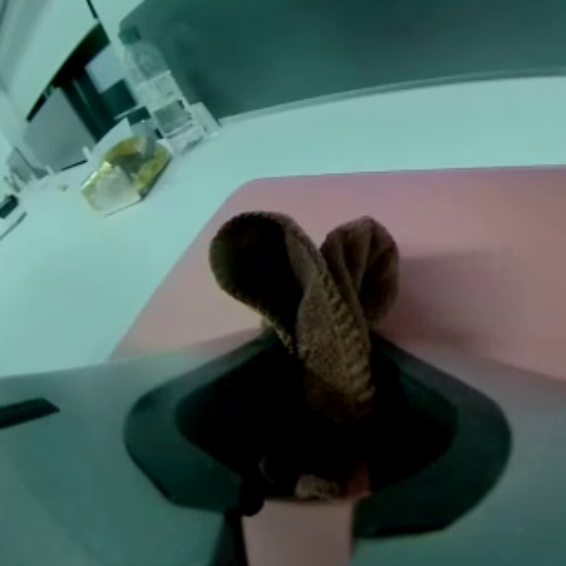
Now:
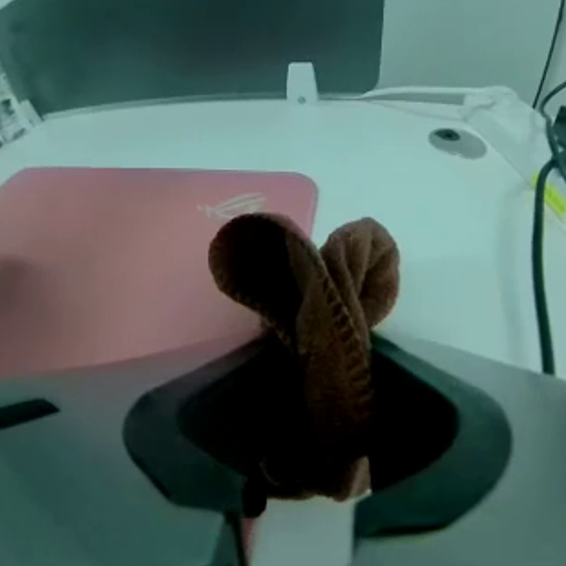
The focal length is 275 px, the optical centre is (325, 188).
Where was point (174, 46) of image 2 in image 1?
[444, 13]
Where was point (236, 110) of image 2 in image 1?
[533, 91]
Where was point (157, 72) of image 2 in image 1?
[413, 48]
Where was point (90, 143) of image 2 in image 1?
[347, 142]
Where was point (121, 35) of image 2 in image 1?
[362, 3]
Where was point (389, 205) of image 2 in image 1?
out of view
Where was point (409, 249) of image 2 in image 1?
out of view
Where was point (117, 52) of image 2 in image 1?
[353, 25]
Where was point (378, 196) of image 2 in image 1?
out of view
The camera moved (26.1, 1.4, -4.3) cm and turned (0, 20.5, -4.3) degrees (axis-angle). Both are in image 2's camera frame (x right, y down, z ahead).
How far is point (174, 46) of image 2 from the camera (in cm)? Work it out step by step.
Match in image 1: (444, 13)
Lens distortion: too large to triangulate
Depth ~ 34.0 cm
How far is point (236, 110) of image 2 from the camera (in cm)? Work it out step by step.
Match in image 1: (533, 91)
Lens distortion: too large to triangulate
Depth ~ 36.8 cm
